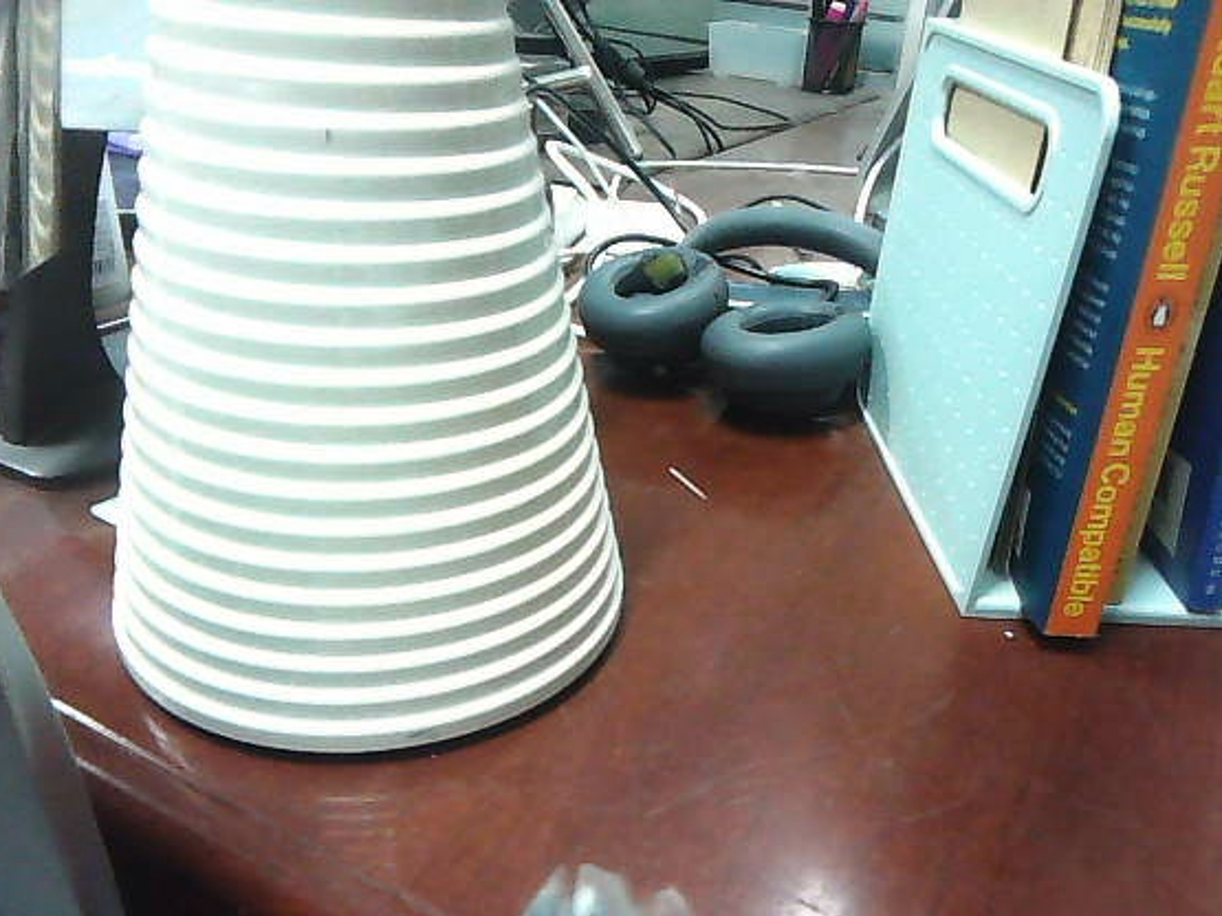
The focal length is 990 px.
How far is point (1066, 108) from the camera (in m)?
0.31
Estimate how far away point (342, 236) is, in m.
0.24
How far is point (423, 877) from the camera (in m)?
0.24
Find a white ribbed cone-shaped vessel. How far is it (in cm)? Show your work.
Location: (359, 397)
Edges: (126, 377), (582, 377)
Apparent size = 582 - 126 = 456 px
Actual size: about 12.4 cm
Distance = focal length * actual size / apparent size = 990 * 12.4 / 456 = 26.9 cm
